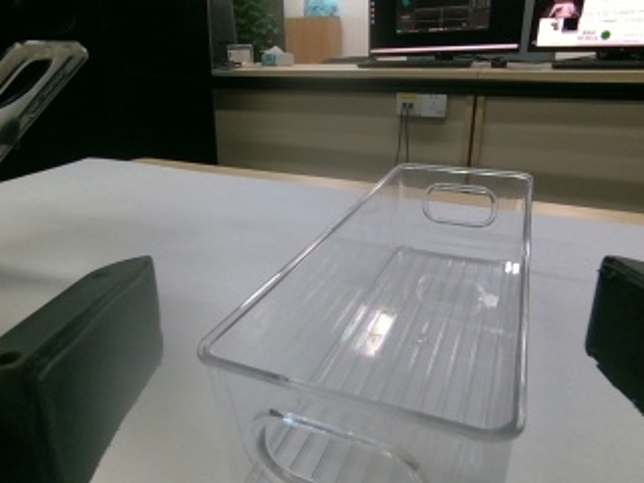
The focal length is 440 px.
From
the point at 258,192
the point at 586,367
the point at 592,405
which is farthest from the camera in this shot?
the point at 258,192

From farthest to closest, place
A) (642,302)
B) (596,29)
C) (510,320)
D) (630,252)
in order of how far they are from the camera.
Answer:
(596,29), (630,252), (510,320), (642,302)

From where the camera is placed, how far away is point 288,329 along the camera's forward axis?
0.666 ft

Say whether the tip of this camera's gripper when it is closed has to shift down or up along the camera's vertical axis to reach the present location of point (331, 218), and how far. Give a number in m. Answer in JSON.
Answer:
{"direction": "up", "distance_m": 0.030}

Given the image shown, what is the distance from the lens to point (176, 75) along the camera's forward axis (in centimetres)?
144.5

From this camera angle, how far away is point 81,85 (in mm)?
1556

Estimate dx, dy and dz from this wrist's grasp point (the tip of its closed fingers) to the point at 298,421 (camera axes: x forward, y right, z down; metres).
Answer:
(0.018, -0.019, 0.047)

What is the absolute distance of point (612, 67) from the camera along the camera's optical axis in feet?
4.468

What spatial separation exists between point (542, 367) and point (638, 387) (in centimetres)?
17.6

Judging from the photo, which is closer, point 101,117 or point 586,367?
point 586,367

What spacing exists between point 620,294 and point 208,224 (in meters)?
0.401

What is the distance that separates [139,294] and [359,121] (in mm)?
1631

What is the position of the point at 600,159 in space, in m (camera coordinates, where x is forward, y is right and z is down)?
(1.381, 0.901, -0.263)

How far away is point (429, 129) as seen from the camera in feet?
5.066

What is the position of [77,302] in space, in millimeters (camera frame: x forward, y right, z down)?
(66, -37, 9)

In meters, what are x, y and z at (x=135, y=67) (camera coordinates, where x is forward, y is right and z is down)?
(1.491, -0.631, -0.591)

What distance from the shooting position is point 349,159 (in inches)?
67.30

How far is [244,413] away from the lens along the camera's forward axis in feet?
0.467

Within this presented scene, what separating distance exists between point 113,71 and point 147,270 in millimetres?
1722

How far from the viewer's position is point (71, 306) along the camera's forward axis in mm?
66

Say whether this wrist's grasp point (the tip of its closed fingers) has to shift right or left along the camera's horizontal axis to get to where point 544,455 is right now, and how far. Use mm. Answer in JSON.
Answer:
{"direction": "right", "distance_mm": 85}

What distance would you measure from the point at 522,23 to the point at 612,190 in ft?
2.291

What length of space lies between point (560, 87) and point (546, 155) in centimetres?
46.8

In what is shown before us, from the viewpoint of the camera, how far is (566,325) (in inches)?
10.63

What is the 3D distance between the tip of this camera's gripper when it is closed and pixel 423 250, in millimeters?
266

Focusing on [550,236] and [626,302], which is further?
[550,236]

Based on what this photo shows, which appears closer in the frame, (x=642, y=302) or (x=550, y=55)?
(x=642, y=302)
